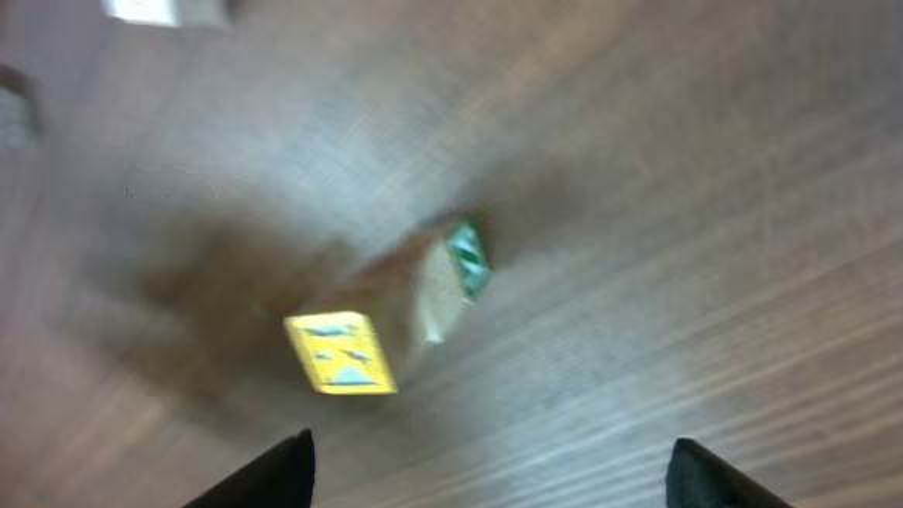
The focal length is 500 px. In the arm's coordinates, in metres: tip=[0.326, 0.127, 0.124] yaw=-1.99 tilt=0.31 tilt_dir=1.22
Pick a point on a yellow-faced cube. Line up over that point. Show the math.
Yellow-faced cube: pixel (335, 341)
Where the gripper would land: (589, 228)
Offset right in the image: about -0.065 m
Offset up in the image: about -0.012 m
Image right, in the arm's axes = (cos(yaw), sin(yaw)) = (cos(-1.99), sin(-1.99)) = (-0.407, -0.913)
Image up, in the arm's axes = (-sin(yaw), cos(yaw)) = (0.913, -0.407)
Move = offset right * image right + offset up * image up = -0.065 * (-0.407, -0.913) + (-0.012) * (0.913, -0.407) = (0.015, 0.064) m
Target = tip + move = (0.326, 0.127) + (0.015, 0.064) = (0.341, 0.191) m
Distance to move = sqrt(0.015^2 + 0.064^2) = 0.066 m
Lined up before moving (within 0.02 m)? 0.066 >= 0.02, so no
